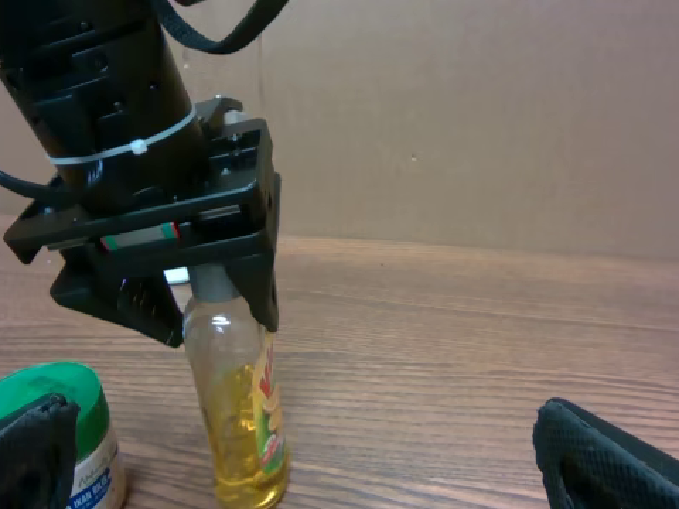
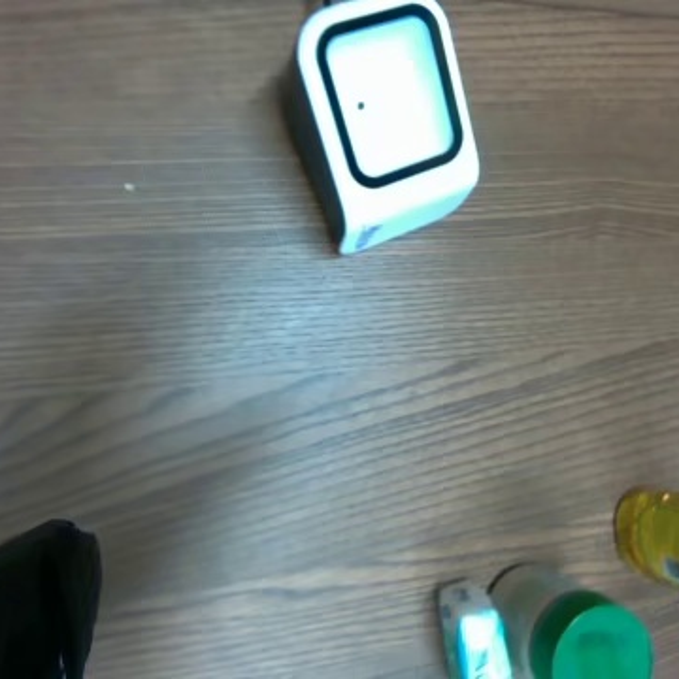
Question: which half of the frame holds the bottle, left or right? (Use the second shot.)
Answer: right

